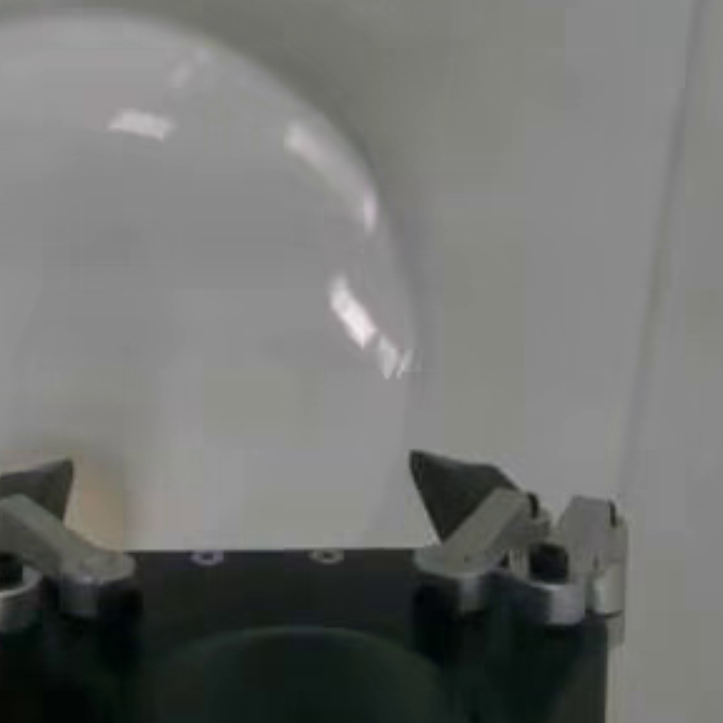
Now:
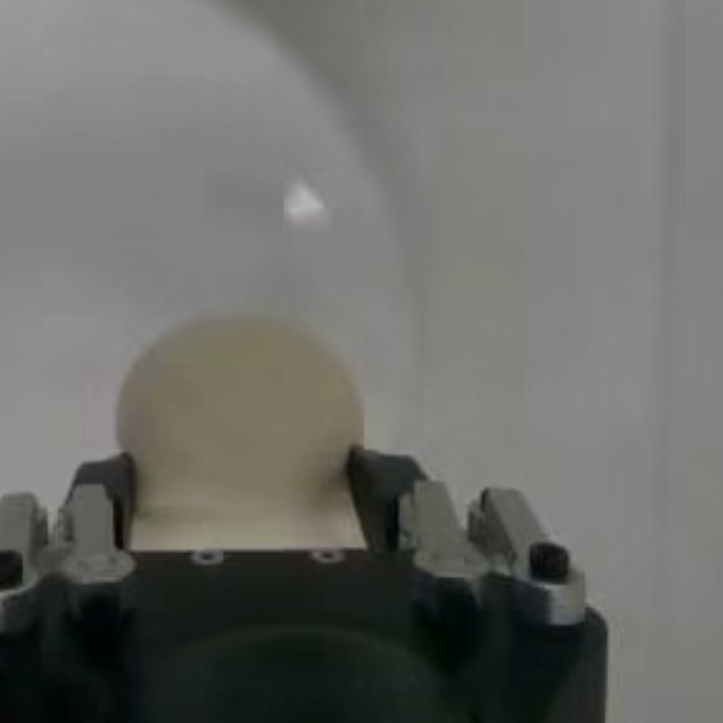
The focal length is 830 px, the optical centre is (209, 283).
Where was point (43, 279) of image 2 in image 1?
[98, 308]
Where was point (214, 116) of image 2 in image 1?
[264, 186]
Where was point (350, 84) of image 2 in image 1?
[383, 169]
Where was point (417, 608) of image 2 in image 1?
on the gripper
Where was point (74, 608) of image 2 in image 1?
on the gripper
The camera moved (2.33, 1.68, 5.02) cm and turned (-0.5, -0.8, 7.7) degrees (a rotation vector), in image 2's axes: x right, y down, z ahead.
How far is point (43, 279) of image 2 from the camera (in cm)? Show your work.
In image 1: (98, 308)
Lens distortion: small
With the camera's turn undone = (98, 308) rotated by (0.5, 0.8, -7.7) degrees = (114, 315)
Parallax in x = 114 - 43 = 71 px
Pixels from centre = 114 - 209 = -95 px
Depth = (focal length * move right - pixels from centre * move ahead) / parallax = (830 * 2.33 - (-95) * 5.02) / 71 = (1933.9 - (-476.9)) / 71 = 2410.8 / 71 = 34.0 cm
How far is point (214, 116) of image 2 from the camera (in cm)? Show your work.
In image 1: (264, 186)
Lens distortion: small
With the camera's turn undone = (264, 186) rotated by (0.5, 0.8, -7.7) degrees = (262, 171)
Parallax in y = 171 - 116 = 55 px
Pixels from centre = 171 - 283 = -112 px
Depth = (focal length * move down - pixels from centre * move ahead) / parallax = (830 * 1.68 - (-112) * 5.02) / 55 = (1394.4 - (-562.24)) / 55 = 1956.64 / 55 = 35.6 cm
